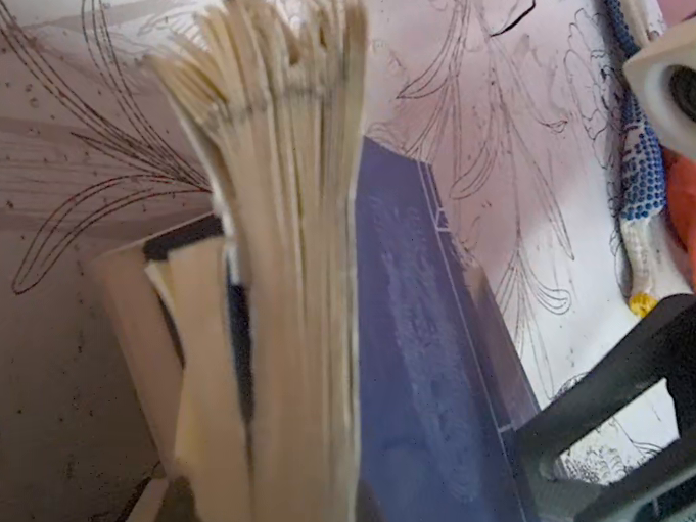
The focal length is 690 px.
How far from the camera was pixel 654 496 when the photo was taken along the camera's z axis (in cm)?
16.0

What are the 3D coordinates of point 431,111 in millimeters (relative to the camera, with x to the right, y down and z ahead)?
(34, -61, 292)

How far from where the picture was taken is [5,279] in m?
0.158

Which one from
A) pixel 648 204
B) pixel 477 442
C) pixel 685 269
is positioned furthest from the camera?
pixel 685 269

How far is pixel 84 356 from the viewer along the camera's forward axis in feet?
0.560

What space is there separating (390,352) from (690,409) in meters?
0.111

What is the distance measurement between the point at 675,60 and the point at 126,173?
14.6 cm

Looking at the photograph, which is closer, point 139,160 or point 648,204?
point 139,160

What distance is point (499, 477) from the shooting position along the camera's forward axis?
18.1 cm

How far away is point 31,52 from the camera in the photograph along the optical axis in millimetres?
167

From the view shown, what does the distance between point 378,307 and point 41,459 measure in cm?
8.5

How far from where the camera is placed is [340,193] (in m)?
0.094

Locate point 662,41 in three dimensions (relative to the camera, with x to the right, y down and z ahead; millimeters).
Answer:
(81, -55, 184)

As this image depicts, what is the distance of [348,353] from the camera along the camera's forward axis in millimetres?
91

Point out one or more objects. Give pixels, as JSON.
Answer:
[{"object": "fanned pages", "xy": [280, 169]}]

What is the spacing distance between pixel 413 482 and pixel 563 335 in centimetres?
21.3

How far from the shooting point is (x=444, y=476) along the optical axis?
157 millimetres
